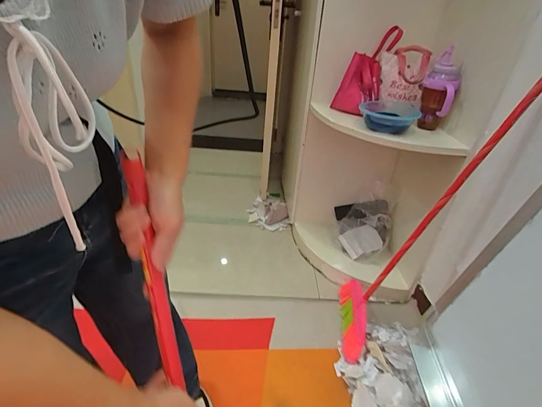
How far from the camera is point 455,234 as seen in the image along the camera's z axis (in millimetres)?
1065

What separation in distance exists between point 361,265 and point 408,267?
188 mm

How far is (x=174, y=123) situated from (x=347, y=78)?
3.207ft

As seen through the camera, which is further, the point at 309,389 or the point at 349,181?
the point at 349,181

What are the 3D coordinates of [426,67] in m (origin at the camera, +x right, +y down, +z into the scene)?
(0.540, -0.470, 1.089)

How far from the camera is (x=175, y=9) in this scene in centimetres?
32.6

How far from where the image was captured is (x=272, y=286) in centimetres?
149.4

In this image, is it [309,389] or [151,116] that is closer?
[151,116]

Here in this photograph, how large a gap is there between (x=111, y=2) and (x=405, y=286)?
4.466ft

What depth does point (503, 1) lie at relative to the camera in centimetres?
89.3

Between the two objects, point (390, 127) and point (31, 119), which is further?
point (390, 127)

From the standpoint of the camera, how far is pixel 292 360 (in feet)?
3.576

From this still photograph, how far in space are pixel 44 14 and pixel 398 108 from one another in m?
1.210

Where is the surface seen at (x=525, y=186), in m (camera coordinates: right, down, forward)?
(0.586, -0.038, 0.724)

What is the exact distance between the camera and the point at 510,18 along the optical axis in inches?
33.86

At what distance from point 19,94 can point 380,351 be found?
114.7 centimetres

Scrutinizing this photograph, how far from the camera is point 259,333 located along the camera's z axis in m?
1.151

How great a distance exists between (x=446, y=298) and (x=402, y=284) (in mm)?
894

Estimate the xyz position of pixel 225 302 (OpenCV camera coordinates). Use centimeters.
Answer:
(-21.1, 45.7, 144.6)

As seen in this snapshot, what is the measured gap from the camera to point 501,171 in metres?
0.859

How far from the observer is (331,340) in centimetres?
115.3

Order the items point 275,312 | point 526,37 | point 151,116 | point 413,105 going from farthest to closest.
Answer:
point 275,312 → point 413,105 → point 526,37 → point 151,116

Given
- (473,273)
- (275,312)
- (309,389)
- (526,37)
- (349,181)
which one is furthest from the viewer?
(349,181)
